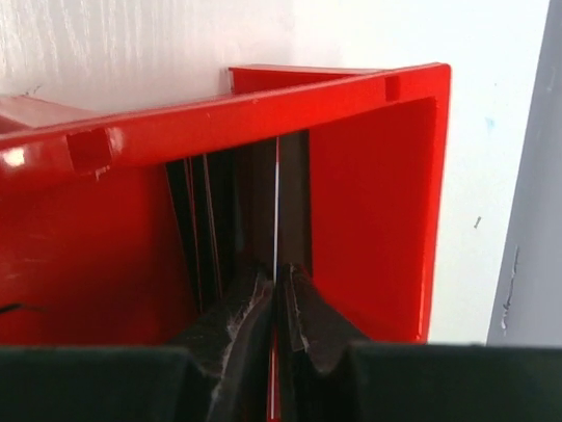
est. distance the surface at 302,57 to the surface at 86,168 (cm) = 15.1
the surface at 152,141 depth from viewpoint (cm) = 8.7
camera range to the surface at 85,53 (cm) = 14.6
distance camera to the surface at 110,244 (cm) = 16.6
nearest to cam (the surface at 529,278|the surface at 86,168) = surface at 86,168
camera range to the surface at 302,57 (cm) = 20.9
